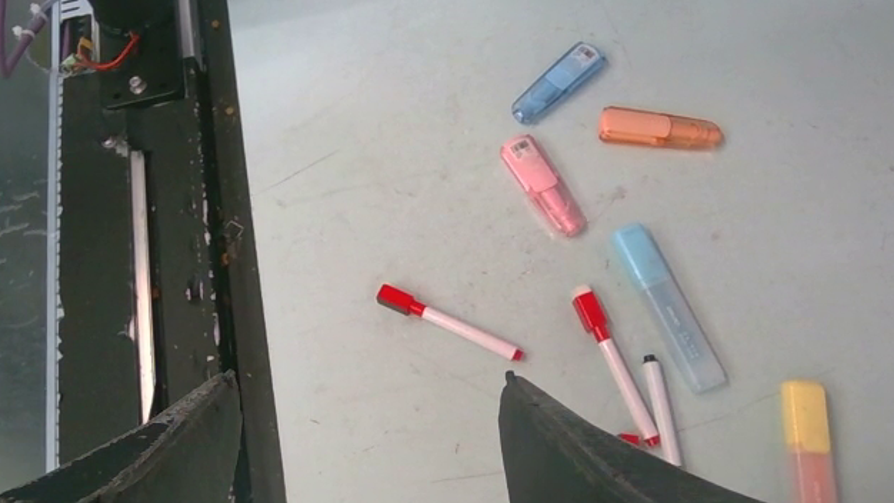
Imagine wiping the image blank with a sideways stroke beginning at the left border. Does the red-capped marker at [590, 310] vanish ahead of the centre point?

no

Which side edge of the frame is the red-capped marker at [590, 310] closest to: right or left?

right

